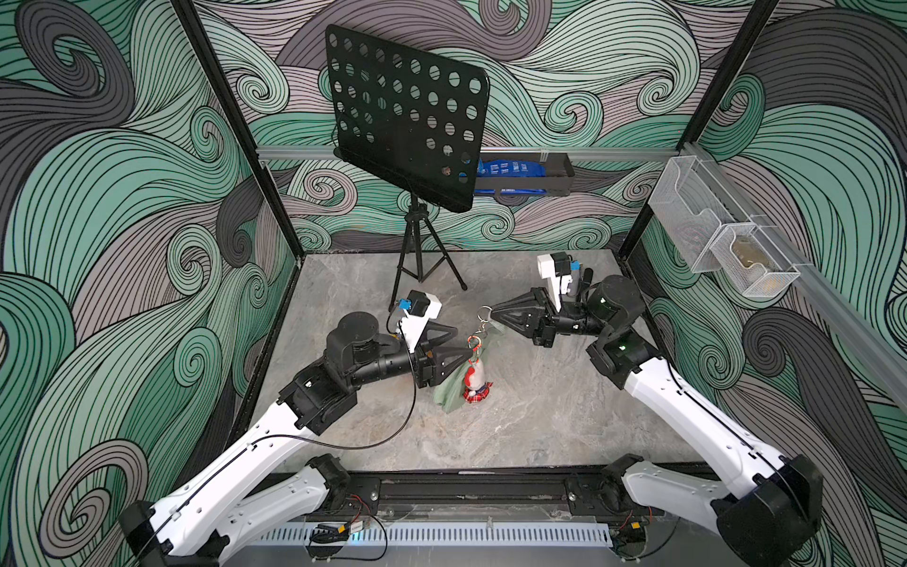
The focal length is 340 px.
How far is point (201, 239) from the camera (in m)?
0.787
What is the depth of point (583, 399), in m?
0.890
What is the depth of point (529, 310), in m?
0.569
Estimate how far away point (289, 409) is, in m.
0.463
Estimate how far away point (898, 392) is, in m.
0.494
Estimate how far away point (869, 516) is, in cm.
55.2
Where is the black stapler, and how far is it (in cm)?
(586, 280), 110.3 cm
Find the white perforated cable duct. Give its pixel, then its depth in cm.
(580, 533), 70.9 cm
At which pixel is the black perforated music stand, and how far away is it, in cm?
(417, 120), 68.2 cm
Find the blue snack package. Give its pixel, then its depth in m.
(496, 167), 0.938 m
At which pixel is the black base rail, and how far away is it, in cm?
(536, 493), 75.9 cm
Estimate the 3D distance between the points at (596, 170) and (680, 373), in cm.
63.7
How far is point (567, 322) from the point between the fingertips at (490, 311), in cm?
12.7
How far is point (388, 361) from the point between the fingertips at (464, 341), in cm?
14.2
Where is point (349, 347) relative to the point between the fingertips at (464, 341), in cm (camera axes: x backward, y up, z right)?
14.4, 1.8, -16.1
